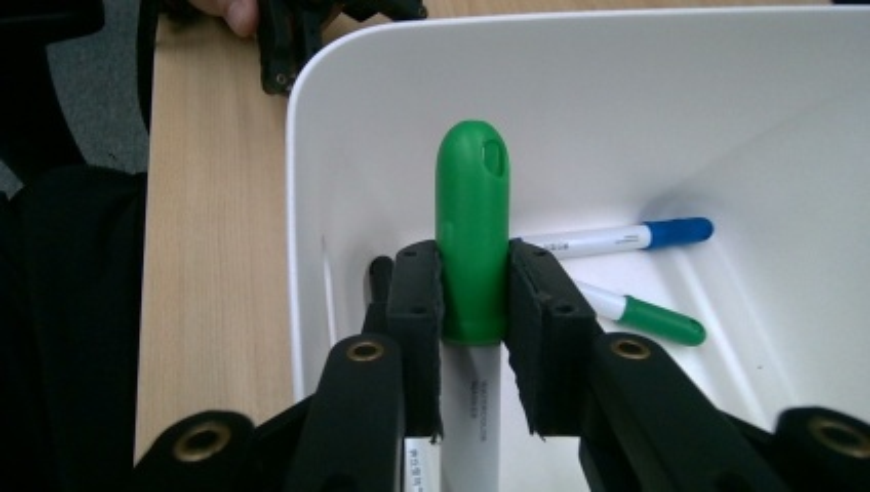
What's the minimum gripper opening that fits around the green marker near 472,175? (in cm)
roughly 1.6 cm

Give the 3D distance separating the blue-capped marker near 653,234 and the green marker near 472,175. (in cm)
roughly 21.1 cm

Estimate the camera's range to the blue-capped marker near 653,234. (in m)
I'd estimate 0.266 m.

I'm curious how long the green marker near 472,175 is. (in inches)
Around 1.9 in long.

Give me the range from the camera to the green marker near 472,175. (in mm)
About 95 mm.

